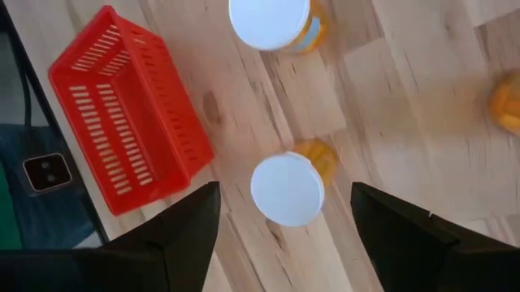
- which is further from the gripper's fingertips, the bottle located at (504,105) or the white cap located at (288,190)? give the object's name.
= bottle
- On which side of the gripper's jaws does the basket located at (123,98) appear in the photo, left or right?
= left
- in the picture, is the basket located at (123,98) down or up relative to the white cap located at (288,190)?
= up
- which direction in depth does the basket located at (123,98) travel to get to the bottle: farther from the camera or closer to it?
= closer
